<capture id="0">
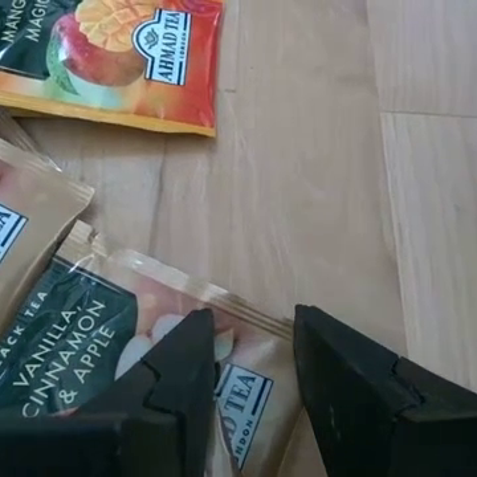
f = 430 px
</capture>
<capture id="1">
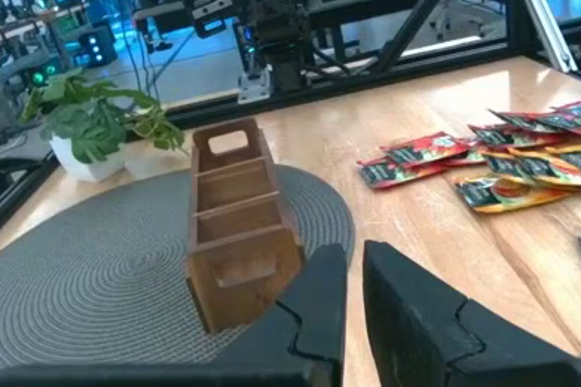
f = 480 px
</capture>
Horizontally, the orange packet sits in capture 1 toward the right.
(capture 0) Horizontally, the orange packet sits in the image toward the left.
